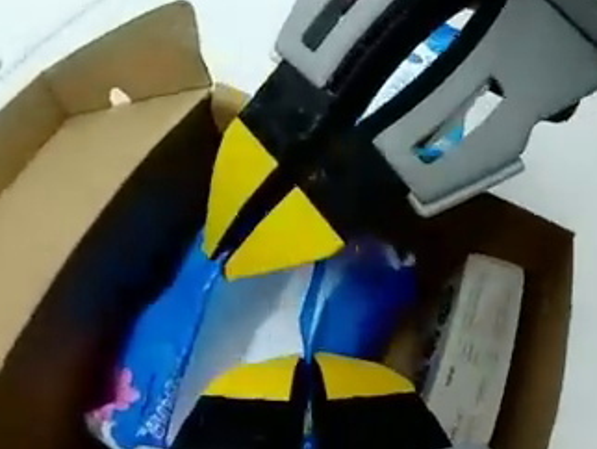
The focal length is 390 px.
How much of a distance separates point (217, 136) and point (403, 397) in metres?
0.12

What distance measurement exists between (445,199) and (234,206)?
6.1cm

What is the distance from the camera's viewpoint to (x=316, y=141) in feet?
0.34

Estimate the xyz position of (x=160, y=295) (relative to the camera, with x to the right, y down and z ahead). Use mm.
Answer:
(-54, 29, 145)

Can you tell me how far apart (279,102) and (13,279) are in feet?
0.36

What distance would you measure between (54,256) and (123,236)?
0.03 metres

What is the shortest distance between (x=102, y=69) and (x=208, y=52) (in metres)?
0.13

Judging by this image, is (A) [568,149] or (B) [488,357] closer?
(B) [488,357]

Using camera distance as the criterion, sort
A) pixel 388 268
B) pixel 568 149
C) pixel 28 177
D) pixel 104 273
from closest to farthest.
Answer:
pixel 104 273 → pixel 388 268 → pixel 28 177 → pixel 568 149

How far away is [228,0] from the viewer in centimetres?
33.2

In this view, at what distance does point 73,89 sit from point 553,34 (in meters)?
0.25

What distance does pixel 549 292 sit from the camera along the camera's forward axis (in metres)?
0.12

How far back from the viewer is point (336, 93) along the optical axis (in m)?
0.10

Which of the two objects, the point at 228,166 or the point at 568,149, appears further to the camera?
the point at 568,149

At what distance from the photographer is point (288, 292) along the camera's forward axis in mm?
137

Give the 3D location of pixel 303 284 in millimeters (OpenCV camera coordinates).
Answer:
(2, 21, 138)

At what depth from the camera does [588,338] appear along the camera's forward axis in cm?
18.8

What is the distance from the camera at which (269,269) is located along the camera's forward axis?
0.379 feet

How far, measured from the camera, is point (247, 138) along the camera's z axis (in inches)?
4.36

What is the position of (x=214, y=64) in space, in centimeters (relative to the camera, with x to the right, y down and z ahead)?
(-6.7, -12.4, 28.3)

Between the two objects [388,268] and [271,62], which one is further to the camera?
[271,62]

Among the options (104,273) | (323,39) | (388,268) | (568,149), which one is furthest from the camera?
(568,149)

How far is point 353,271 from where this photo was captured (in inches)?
5.64
